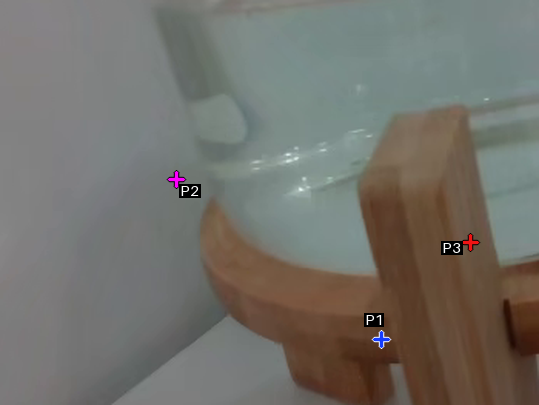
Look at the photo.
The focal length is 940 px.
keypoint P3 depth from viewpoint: 168 mm.
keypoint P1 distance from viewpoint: 191 mm.
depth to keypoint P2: 406 mm.
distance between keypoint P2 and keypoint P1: 227 mm.
